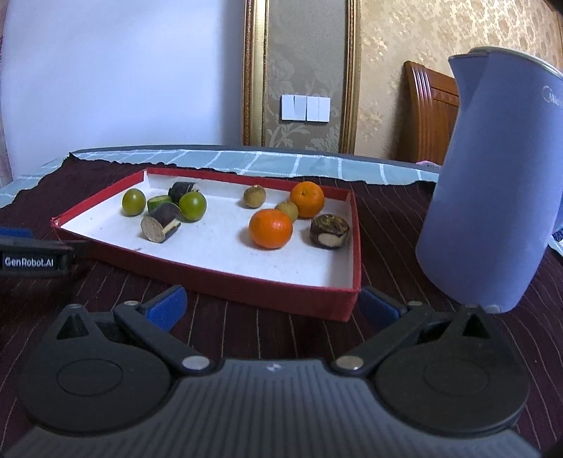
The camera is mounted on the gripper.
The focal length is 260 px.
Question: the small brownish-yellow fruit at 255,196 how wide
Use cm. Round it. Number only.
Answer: 3

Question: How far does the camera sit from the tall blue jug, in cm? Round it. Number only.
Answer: 15

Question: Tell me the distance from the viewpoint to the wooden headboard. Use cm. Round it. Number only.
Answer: 83

